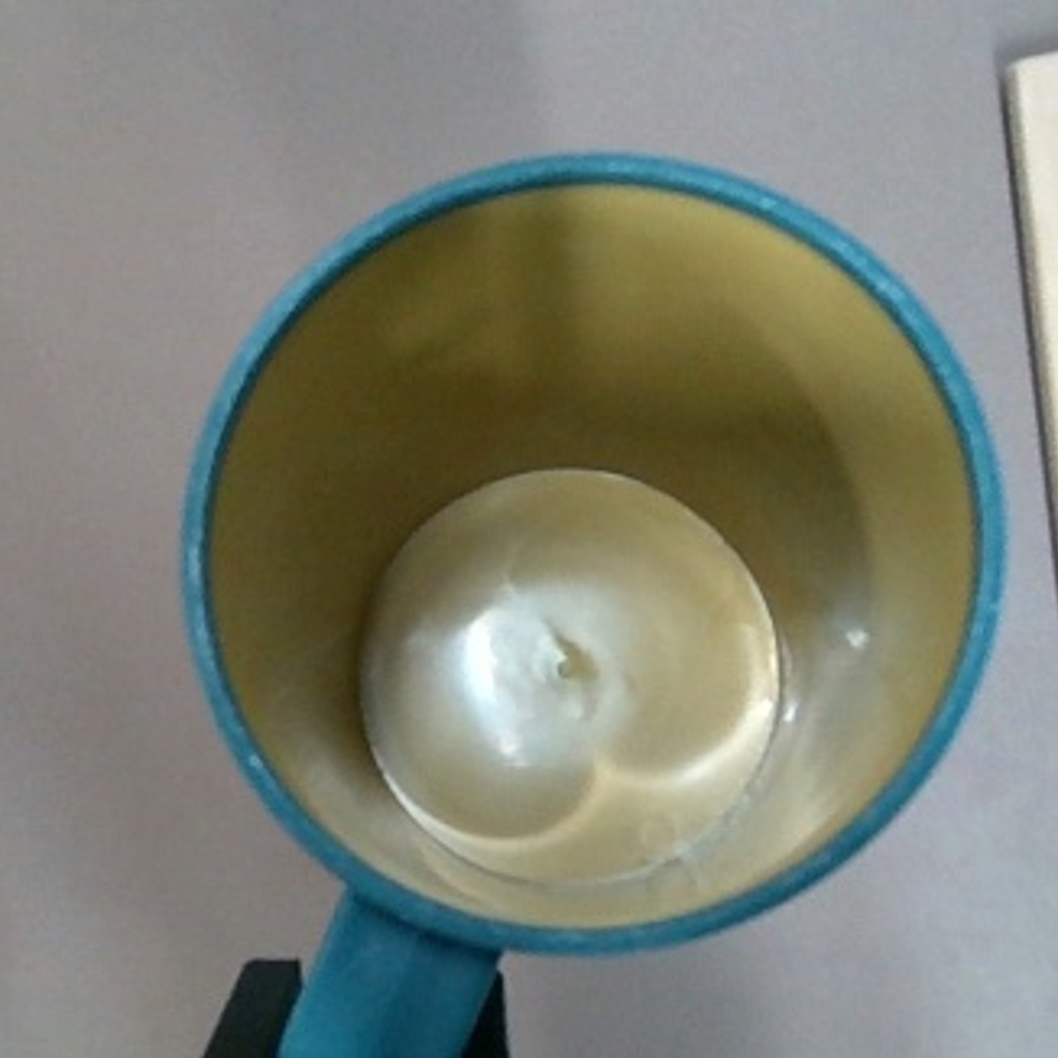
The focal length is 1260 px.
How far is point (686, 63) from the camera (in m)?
0.428
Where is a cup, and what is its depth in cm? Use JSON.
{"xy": [592, 501], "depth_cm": 19.5}
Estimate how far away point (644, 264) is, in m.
0.140
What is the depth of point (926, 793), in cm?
48.3
